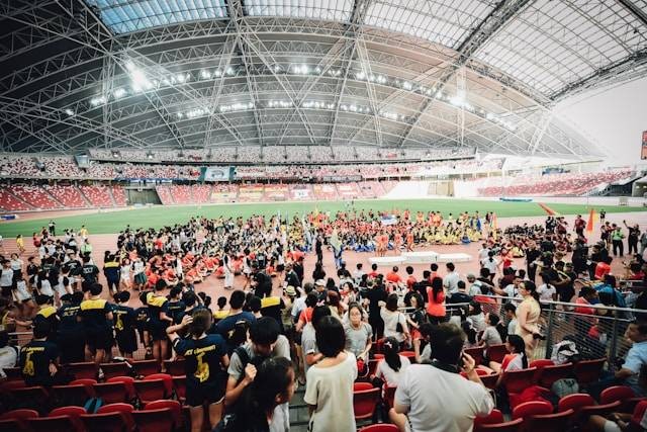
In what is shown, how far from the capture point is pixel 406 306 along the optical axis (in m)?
6.85

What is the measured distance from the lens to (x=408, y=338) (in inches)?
197

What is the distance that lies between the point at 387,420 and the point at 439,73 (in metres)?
43.2

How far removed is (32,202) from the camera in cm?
4328

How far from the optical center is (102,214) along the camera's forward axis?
40250mm

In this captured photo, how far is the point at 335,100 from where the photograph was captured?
46.7 m

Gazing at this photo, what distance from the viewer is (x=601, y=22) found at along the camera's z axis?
988 inches

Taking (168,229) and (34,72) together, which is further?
(34,72)

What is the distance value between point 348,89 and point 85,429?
46.5 metres

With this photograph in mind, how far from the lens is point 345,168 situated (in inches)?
2741

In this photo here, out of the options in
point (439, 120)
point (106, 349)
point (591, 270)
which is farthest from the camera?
point (439, 120)

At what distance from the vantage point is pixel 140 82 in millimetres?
33469

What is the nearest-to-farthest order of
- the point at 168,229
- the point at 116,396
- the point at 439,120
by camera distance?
1. the point at 116,396
2. the point at 168,229
3. the point at 439,120

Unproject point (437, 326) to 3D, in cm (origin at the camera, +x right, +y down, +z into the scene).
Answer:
(83, 80, 211)

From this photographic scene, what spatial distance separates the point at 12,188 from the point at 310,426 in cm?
6179

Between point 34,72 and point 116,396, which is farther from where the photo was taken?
point 34,72

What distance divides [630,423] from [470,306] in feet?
10.9

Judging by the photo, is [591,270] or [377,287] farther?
[591,270]

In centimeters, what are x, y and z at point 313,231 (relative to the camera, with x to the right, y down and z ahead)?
(-71, 111, 2139)

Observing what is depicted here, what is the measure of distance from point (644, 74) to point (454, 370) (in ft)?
139

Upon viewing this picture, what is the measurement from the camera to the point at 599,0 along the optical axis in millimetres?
23281

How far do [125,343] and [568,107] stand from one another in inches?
2056

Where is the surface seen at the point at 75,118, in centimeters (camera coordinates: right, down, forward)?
(-3228, -1262, 3788)
